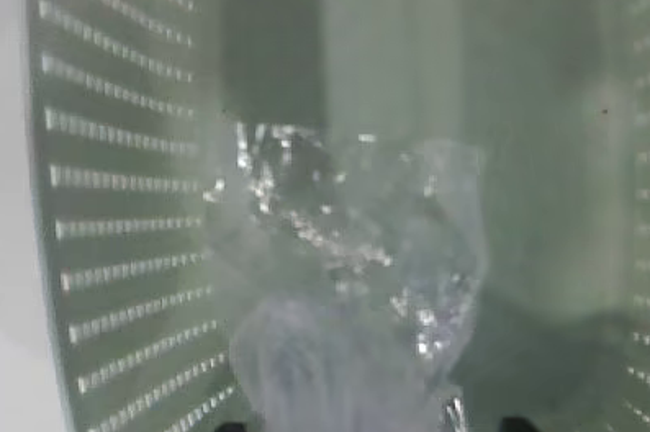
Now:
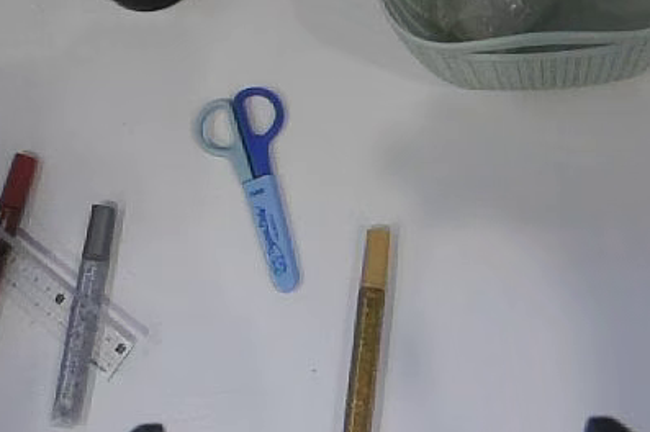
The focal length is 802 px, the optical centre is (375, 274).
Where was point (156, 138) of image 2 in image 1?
out of view
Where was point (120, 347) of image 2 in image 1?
out of view
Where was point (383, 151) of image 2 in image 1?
out of view
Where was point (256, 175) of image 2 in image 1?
out of view
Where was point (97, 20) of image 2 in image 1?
out of view
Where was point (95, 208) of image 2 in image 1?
out of view
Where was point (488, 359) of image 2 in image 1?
out of view
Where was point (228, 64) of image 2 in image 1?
out of view
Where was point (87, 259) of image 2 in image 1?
out of view
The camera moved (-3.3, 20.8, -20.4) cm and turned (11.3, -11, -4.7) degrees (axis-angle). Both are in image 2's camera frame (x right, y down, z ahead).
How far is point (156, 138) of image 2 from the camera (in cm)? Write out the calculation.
Same point in image 1: out of view, so can't triangulate
Depth by eye ≈ 48.9 cm
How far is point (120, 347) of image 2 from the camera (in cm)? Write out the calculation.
Same point in image 1: out of view, so can't triangulate
Depth by eye ≈ 46.2 cm
